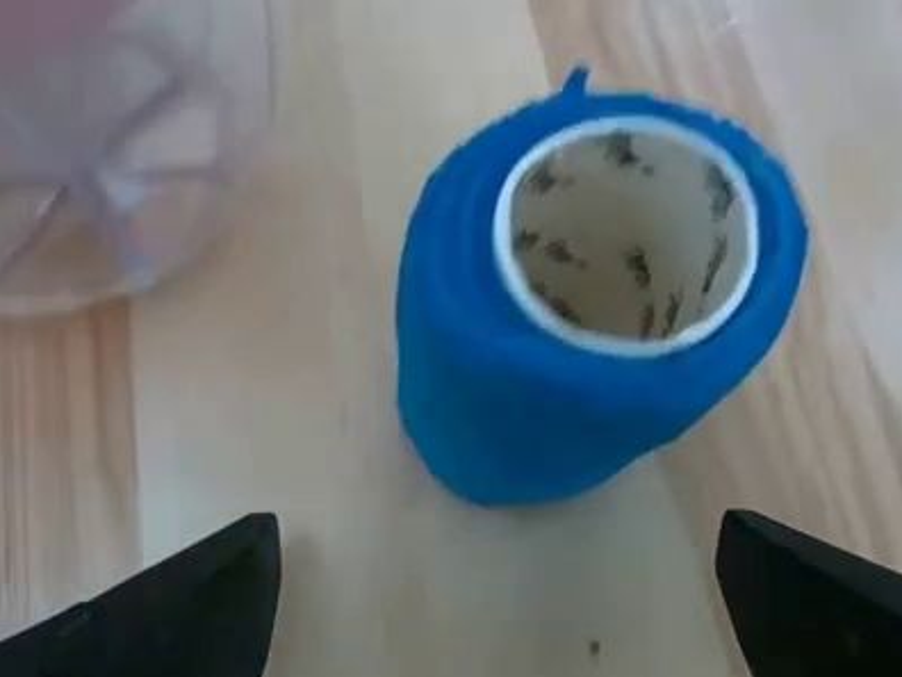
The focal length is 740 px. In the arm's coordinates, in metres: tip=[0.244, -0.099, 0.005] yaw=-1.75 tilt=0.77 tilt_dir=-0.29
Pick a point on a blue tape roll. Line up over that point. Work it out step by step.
Blue tape roll: pixel (534, 413)
Spot straight below the gripper: (492, 568)
Offset right in the picture ≈ -0.002 m
Offset up in the picture ≈ 0.009 m
Picture right, in the arm's axes = (cos(yaw), sin(yaw)) = (cos(-1.75), sin(-1.75)) = (-0.178, -0.984)
Picture up, in the arm's axes = (-sin(yaw), cos(yaw)) = (0.984, -0.178)
Move = offset right × picture right + offset up × picture up = -0.002 × (-0.178, -0.984) + 0.009 × (0.984, -0.178) = (0.009, 0.000) m
Goal = tip + move = (0.244, -0.099) + (0.009, 0.000) = (0.253, -0.099) m
Length of the move = √(0.009² + 0.000²) = 0.009 m
Lined up already (within 0.02 m)? 0.009 < 0.02, so yes
